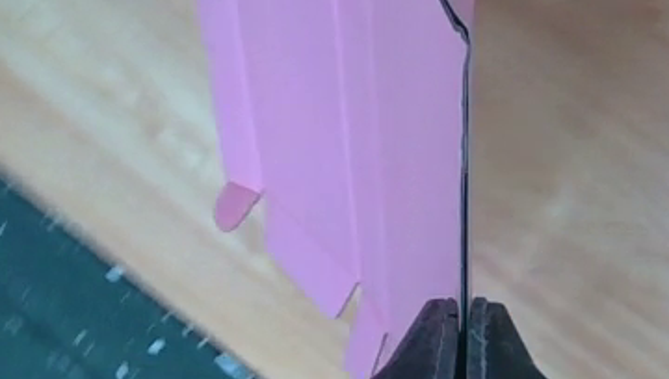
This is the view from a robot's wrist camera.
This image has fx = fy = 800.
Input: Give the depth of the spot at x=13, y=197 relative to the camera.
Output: Looks like 45.3 centimeters.
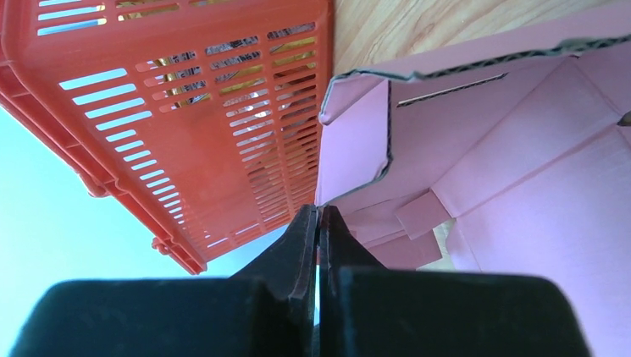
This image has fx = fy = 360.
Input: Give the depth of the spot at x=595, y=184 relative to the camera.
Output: Looks like 11.9 centimeters.
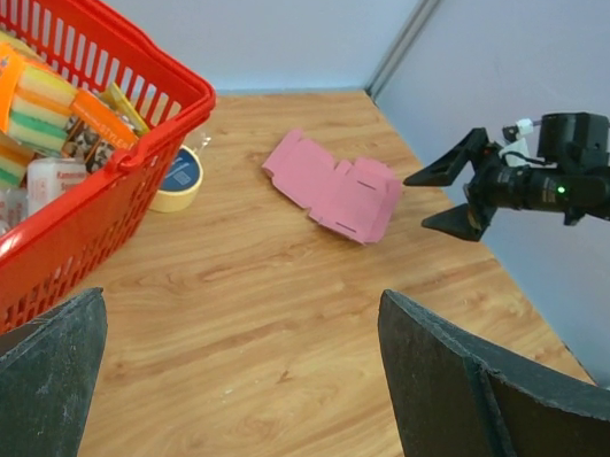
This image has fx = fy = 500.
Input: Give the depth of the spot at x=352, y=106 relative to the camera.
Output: Looks like 104.7 centimeters.
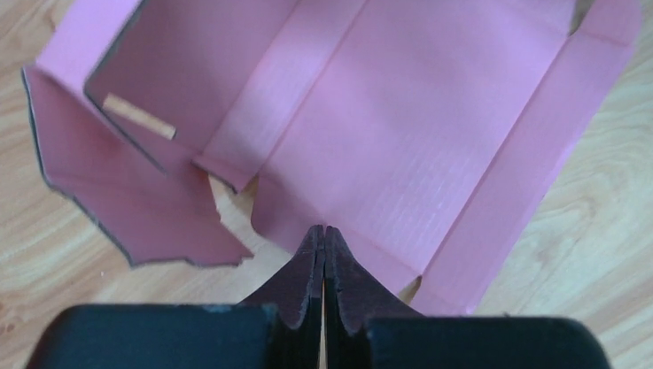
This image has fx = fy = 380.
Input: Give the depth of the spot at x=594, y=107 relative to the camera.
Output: Looks like 15.3 centimeters.
